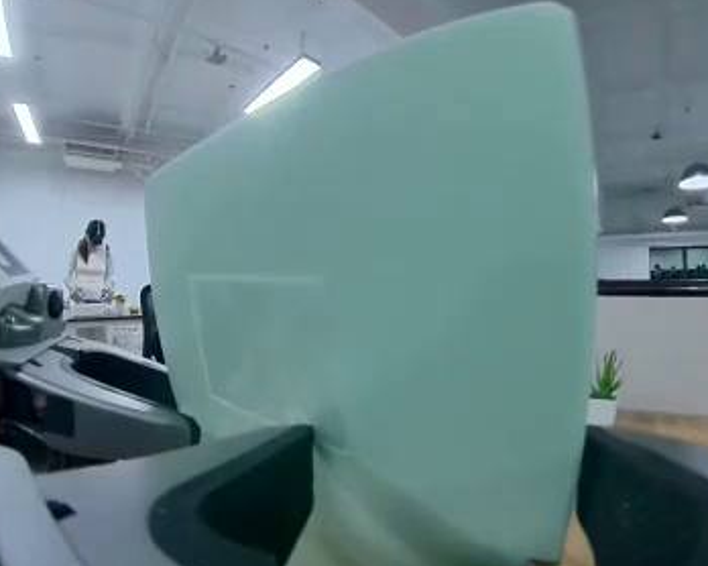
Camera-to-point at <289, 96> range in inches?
3.3
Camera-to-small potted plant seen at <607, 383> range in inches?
14.8
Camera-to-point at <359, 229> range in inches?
2.9
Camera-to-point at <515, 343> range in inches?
2.2
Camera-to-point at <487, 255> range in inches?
2.3
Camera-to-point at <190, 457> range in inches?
2.5
